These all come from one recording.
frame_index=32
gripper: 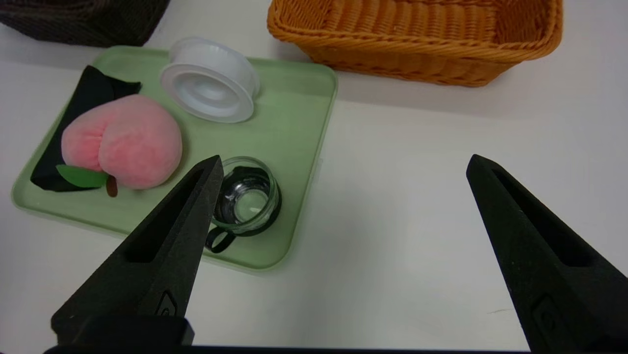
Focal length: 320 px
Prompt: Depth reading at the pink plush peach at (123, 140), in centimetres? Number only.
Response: 31.6

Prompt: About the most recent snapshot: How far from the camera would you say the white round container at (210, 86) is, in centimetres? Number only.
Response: 36.6

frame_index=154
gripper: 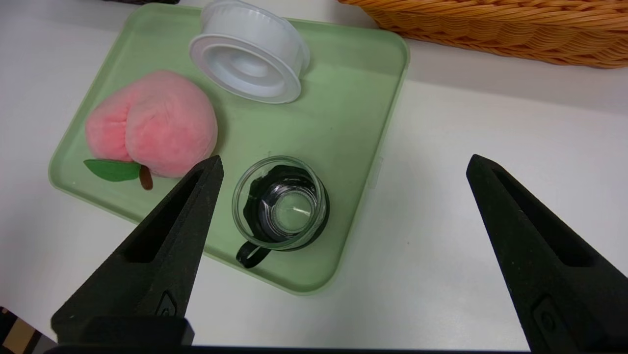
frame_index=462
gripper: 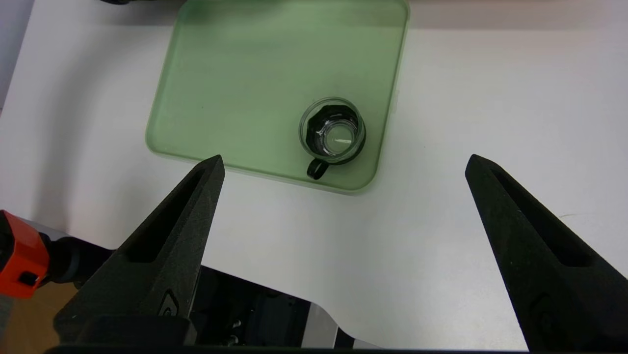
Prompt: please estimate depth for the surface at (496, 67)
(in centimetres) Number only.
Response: 37.2

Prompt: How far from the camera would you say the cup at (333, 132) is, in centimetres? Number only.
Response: 41.8

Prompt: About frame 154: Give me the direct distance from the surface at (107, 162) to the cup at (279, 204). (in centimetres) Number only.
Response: 15.5

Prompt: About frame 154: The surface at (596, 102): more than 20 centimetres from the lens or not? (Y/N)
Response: Y

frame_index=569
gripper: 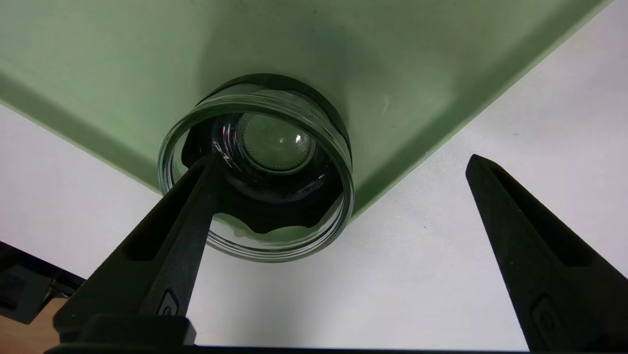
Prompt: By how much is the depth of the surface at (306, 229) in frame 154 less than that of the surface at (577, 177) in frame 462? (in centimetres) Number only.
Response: 8.7

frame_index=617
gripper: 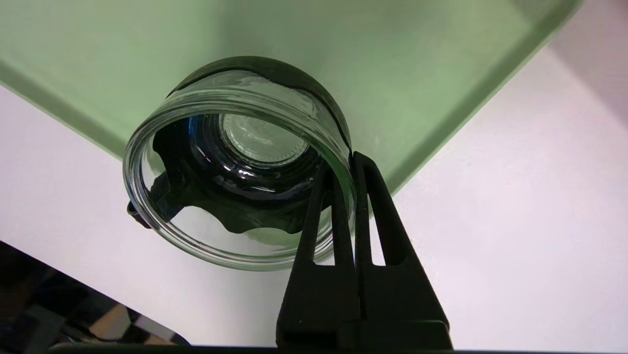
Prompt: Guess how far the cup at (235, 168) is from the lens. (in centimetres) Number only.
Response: 12.3

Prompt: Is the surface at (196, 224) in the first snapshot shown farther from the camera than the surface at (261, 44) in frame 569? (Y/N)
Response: N

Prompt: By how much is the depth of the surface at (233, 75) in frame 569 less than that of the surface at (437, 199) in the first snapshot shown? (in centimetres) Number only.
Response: 18.3

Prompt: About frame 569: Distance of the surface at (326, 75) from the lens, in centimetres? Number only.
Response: 14.7

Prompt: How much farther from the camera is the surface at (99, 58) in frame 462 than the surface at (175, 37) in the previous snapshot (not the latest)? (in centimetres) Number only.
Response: 45.4

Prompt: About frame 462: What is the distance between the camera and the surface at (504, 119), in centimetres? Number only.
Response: 36.0

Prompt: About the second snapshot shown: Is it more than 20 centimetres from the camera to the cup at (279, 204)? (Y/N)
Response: Y

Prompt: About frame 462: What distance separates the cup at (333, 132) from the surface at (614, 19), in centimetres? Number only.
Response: 32.9

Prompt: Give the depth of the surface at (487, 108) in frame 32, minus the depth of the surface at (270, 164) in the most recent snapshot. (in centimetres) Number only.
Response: 24.0

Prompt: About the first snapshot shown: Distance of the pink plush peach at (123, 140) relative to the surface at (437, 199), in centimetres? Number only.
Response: 32.5

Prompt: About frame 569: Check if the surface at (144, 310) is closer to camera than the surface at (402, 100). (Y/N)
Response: Y

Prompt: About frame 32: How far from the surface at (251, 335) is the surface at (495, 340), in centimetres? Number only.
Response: 22.2

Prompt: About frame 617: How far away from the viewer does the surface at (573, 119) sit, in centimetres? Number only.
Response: 21.2

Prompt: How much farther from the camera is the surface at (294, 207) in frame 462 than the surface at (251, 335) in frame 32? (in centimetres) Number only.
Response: 11.9

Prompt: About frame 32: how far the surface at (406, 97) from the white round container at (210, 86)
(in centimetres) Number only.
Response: 23.4

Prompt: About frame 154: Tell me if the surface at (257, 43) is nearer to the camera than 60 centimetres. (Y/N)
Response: Y

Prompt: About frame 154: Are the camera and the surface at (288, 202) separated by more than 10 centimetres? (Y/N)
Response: Y

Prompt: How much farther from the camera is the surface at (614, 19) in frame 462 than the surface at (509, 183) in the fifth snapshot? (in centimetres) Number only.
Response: 11.1

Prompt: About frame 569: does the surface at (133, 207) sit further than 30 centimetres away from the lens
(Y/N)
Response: N

